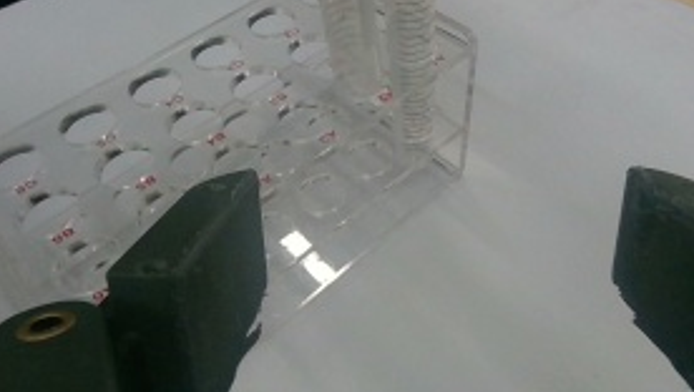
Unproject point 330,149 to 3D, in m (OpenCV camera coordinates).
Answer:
(-0.004, -0.014, 0.166)

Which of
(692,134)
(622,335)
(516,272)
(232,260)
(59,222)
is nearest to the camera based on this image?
(232,260)

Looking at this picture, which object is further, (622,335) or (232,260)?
(622,335)

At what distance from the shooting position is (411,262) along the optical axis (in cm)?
21.6

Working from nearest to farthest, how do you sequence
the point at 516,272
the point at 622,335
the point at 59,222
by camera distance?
the point at 59,222 → the point at 622,335 → the point at 516,272

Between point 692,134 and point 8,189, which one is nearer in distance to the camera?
point 8,189

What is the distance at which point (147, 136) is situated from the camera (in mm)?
175

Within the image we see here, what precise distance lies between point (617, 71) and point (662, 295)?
8.74 inches

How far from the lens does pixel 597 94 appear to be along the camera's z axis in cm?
26.2

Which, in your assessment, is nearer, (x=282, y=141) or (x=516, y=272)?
(x=282, y=141)

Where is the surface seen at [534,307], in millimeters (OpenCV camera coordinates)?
(70, 42, 198)

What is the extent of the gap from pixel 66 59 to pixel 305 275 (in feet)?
0.67

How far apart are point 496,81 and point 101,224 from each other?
0.20m

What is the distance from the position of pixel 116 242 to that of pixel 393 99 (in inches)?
3.71

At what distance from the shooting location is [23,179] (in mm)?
169

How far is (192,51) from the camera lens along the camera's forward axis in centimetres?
19.9

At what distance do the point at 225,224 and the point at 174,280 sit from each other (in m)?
0.02

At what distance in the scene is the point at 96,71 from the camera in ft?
1.01

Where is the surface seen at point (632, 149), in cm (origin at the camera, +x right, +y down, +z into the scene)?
(13.0, -2.1, 23.8)

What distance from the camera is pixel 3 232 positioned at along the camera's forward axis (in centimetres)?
15.7

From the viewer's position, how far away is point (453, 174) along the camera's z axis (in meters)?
0.24

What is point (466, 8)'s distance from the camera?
1.027 ft

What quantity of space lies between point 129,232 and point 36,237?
0.081ft
